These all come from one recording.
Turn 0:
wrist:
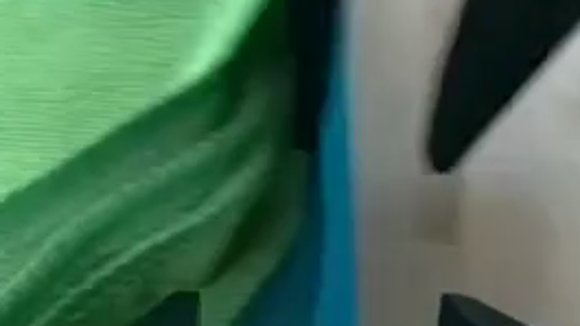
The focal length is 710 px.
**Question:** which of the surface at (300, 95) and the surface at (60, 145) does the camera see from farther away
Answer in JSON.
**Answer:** {"estimate": "surface at (60, 145)"}

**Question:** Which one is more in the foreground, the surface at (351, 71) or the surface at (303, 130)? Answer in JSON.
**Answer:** {"estimate": "surface at (303, 130)"}

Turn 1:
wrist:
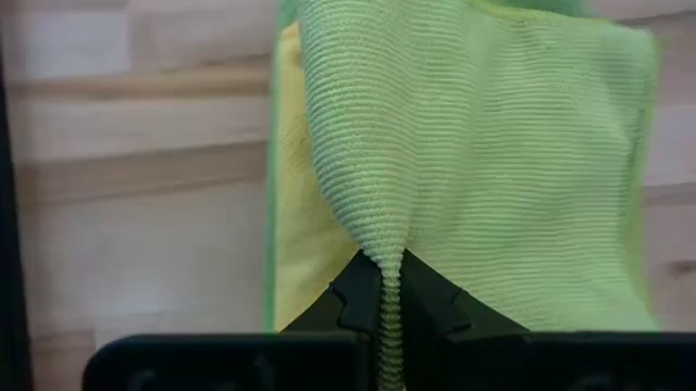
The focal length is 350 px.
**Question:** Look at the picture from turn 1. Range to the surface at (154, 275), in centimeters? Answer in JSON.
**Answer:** {"estimate_cm": 19}

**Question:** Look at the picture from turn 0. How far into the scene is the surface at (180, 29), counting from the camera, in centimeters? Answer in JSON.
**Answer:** {"estimate_cm": 17}

